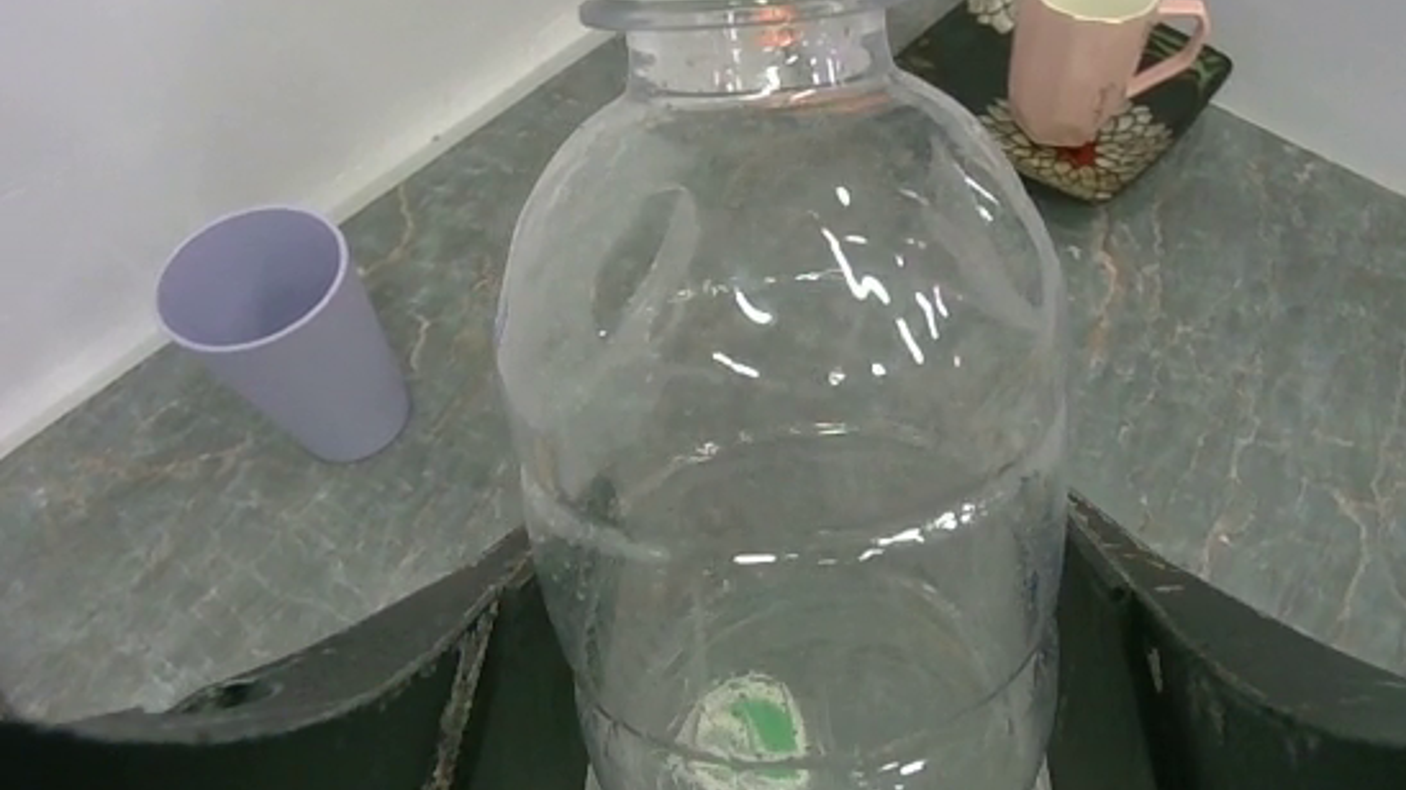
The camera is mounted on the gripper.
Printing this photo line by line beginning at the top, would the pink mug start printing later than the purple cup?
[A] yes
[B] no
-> [B] no
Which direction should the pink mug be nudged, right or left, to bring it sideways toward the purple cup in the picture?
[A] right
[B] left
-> [B] left
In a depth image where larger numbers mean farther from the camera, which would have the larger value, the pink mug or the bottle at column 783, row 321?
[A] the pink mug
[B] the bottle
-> [A] the pink mug
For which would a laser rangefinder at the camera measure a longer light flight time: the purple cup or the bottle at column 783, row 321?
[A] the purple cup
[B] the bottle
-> [A] the purple cup
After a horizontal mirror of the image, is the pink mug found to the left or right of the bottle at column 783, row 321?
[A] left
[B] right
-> [A] left
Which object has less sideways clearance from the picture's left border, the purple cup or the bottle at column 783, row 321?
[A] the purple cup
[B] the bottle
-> [A] the purple cup
